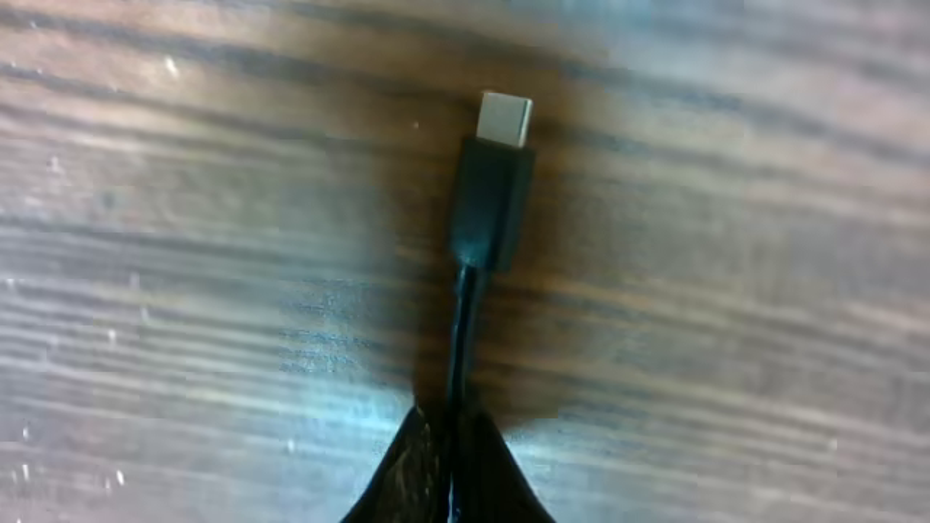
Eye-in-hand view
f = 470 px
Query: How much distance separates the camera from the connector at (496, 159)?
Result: ~73 mm.
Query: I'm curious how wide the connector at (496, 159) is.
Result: ~12 mm.
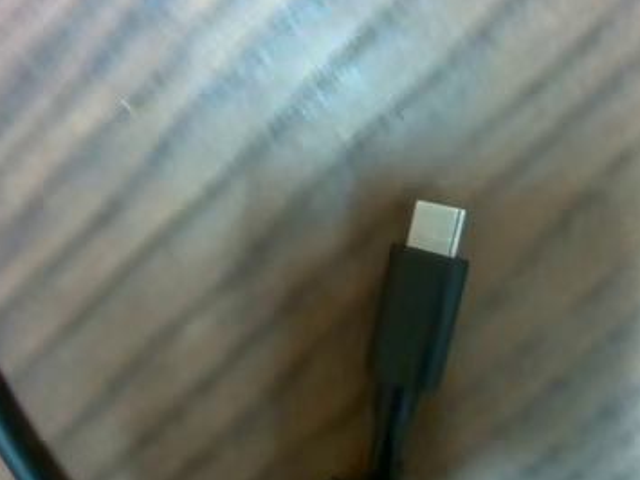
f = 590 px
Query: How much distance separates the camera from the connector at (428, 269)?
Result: ~83 mm.
